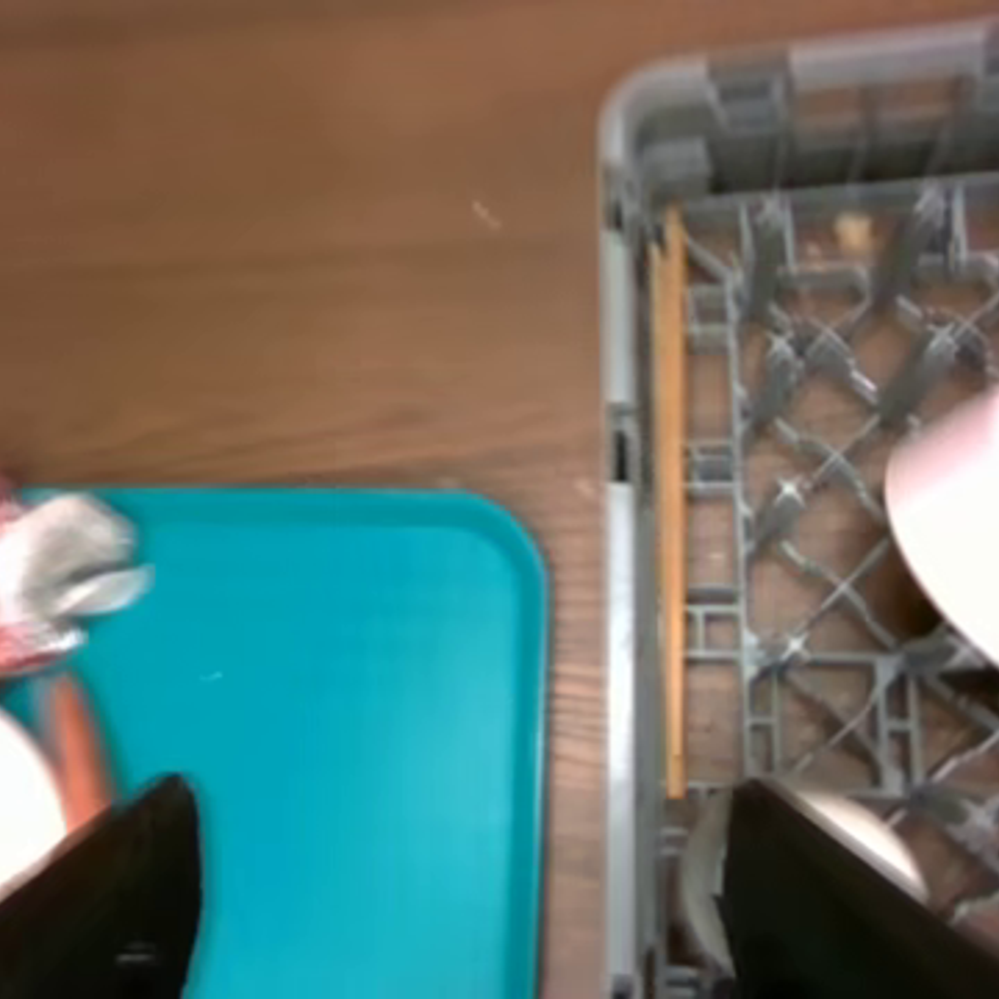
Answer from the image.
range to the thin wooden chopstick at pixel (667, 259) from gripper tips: 0.356 m
